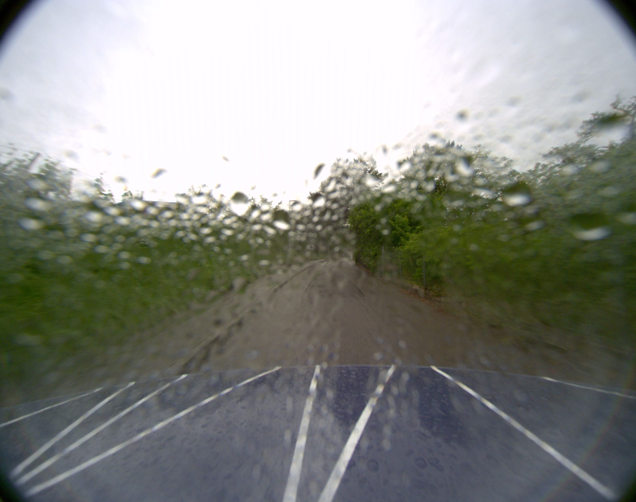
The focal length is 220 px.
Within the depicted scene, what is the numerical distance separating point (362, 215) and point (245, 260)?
6.96 m

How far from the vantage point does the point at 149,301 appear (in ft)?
16.3

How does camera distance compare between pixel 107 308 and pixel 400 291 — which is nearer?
pixel 107 308

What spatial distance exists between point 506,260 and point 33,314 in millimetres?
7718

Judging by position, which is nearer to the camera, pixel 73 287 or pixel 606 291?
pixel 606 291

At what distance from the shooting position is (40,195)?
5.64 metres

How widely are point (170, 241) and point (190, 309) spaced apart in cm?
456

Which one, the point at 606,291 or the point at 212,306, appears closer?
the point at 606,291

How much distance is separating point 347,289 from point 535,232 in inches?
238

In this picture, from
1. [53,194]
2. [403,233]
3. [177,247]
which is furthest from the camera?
[403,233]

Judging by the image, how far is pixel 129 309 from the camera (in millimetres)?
4628

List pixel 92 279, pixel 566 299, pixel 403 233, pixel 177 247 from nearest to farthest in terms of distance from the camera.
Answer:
pixel 566 299
pixel 92 279
pixel 177 247
pixel 403 233

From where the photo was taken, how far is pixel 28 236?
15.2 ft

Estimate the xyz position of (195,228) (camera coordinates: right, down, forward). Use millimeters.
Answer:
(-5608, -1120, 10145)

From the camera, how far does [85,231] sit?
5.78 m

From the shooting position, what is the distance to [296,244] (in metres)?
33.7

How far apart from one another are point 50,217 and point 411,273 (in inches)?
428

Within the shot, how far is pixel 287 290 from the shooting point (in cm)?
948

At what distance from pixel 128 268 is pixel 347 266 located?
58.9 ft

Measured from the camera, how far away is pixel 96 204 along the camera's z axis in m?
7.36

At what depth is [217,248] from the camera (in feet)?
39.7

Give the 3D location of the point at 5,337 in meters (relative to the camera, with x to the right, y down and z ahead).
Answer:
(-3.39, 0.91, 2.42)

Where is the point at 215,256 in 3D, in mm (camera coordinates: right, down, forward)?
(-4617, 117, 9979)
